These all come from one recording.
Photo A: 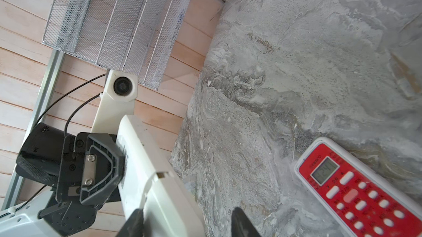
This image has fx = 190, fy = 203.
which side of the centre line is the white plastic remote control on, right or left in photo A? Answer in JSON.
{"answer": "right"}
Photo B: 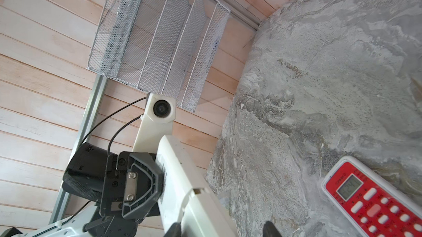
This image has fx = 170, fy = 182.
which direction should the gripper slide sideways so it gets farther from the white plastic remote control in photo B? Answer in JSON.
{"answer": "left"}
